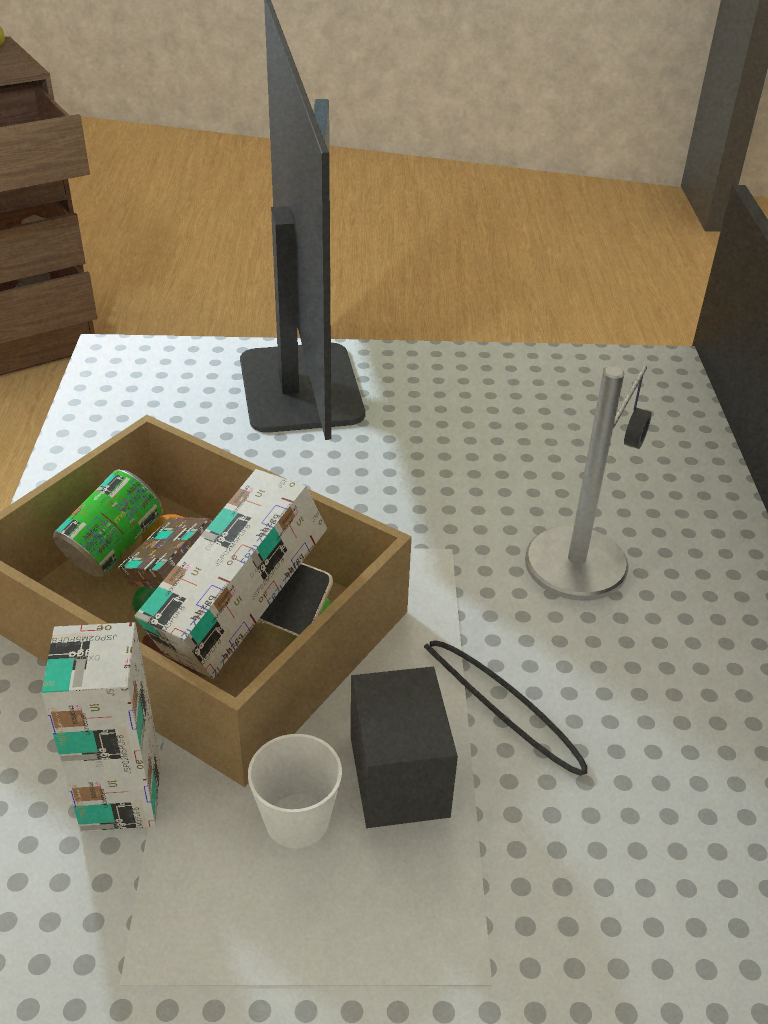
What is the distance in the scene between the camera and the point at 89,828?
1011 mm

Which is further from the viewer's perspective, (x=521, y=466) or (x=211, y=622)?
(x=521, y=466)

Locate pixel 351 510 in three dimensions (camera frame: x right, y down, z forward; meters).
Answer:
(-0.037, -0.002, 1.204)

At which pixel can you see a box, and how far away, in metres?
[232,572], 1.054 metres

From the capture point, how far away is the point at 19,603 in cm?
113.0

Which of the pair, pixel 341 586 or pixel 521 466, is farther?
pixel 521 466

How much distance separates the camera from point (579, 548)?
1287 mm

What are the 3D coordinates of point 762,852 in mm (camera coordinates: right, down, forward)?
(365, 329, 1018)

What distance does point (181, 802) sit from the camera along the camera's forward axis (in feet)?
3.420

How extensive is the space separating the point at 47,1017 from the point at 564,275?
286.7cm

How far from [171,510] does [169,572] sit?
27.4 centimetres

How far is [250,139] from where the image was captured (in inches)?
163.47

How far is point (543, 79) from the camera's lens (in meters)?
3.782

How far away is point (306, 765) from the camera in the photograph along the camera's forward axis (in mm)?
1027

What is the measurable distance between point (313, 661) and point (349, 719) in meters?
0.089

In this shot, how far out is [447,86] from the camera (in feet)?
12.721

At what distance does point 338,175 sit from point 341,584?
295.2 centimetres

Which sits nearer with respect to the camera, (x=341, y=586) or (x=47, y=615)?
(x=47, y=615)
